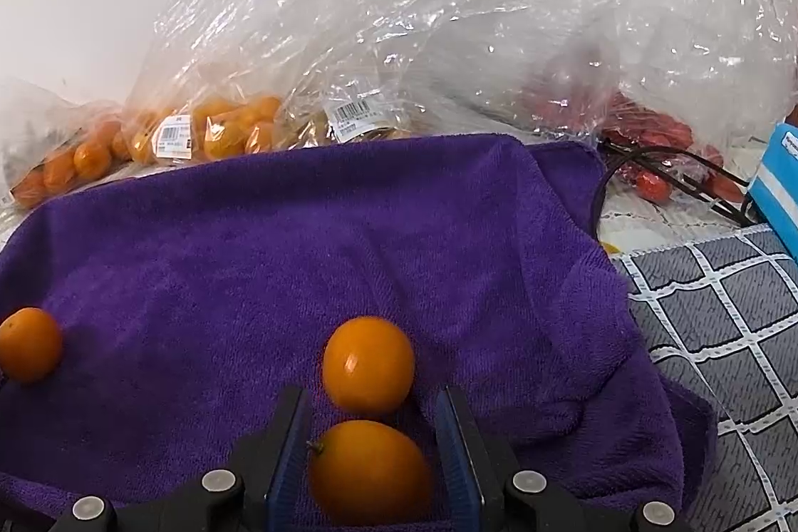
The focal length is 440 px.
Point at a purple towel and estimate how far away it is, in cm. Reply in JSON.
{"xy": [196, 292], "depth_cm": 20.8}
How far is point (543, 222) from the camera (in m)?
0.175
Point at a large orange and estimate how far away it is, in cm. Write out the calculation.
Position in the image: (366, 366)
Opposite edges: (322, 366), (413, 366)
Size in the image = 413 − 322 = 91 px
Real size ≈ 3.0 cm
Depth = focal length × real size ÷ size in the image = 440 × 3.0 ÷ 91 = 14.5 cm
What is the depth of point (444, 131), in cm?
25.4
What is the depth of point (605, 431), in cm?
11.4
